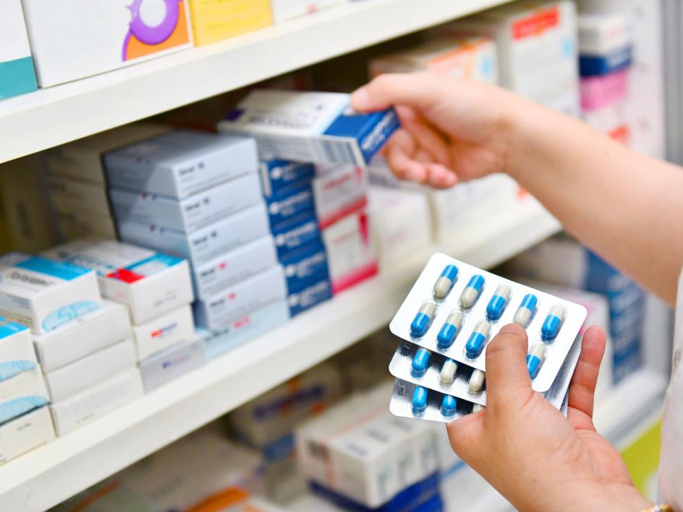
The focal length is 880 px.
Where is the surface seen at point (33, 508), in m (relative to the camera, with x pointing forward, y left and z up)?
(0.72, 0.25, -0.21)

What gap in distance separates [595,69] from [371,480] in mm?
692

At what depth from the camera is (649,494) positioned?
154 cm

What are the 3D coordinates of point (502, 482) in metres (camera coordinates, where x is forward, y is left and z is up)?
(0.61, -0.11, -0.16)

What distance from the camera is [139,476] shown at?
1.10 meters

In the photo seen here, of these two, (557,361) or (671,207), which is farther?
(671,207)

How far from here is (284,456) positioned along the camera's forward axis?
1239 mm

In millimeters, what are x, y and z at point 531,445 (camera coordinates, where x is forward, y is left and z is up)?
(589, -128, -128)

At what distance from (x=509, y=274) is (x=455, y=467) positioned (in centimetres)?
40

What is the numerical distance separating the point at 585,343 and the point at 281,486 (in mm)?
649

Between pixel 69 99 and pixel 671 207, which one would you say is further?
pixel 671 207

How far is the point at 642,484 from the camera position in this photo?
1.51 metres

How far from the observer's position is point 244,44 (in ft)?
2.60

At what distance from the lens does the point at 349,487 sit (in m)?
1.10

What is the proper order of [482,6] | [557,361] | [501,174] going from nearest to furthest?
[557,361]
[482,6]
[501,174]

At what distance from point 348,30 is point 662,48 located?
0.66 metres

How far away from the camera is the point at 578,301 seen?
1.33 m

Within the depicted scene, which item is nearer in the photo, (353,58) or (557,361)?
(557,361)

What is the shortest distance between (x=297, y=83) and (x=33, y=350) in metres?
0.50

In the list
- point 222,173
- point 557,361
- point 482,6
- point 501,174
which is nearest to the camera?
point 557,361

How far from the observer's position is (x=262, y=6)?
2.76ft

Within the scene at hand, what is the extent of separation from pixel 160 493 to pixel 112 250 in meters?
0.36

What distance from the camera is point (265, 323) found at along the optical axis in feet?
3.04
